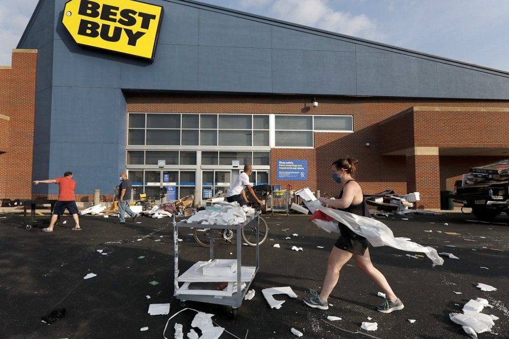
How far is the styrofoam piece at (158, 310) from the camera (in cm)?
333.4
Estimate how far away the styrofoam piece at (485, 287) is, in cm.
407.4
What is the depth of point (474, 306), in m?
3.414
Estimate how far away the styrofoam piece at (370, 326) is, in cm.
296.7
